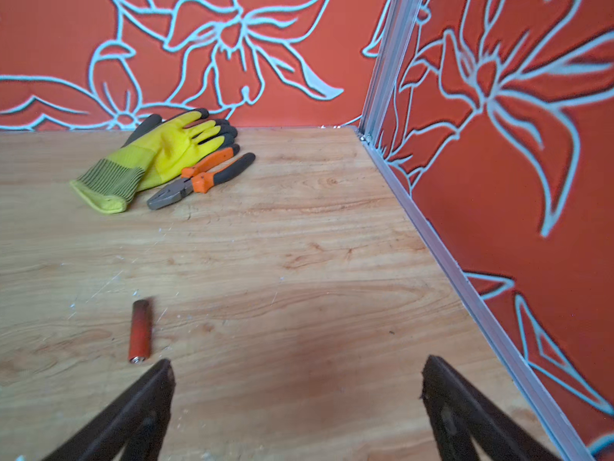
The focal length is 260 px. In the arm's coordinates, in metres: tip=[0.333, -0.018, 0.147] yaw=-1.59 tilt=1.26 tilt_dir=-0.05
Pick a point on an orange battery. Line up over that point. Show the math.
Orange battery: pixel (139, 331)
Going straight down, the gripper lands at: (284, 439)
Error right in the image ≈ -0.127 m
Error up in the image ≈ 0.064 m
Image right, in the arm's axes = (cos(yaw), sin(yaw)) = (cos(-1.59), sin(-1.59)) = (-0.019, -1.000)
Image up, in the arm's axes = (-sin(yaw), cos(yaw)) = (1.000, -0.019)
Move = error right × image right + error up × image up = -0.127 × (-0.019, -1.000) + 0.064 × (1.000, -0.019) = (0.066, 0.126) m
Target = tip + move = (0.333, -0.018) + (0.066, 0.126) = (0.399, 0.108) m
Distance to move = √(0.066² + 0.126²) = 0.142 m
Lined up already (within 0.02 m)? 0.142 ≥ 0.02, so no
